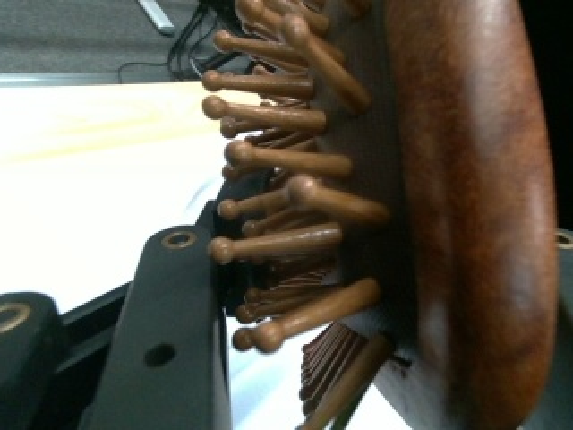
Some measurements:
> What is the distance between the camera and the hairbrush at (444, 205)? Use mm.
50 mm
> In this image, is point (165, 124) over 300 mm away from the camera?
yes
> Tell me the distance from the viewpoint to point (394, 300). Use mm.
68 mm
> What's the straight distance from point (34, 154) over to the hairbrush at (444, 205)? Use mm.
370 mm
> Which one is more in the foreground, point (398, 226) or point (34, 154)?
point (398, 226)
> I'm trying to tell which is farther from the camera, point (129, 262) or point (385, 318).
point (129, 262)
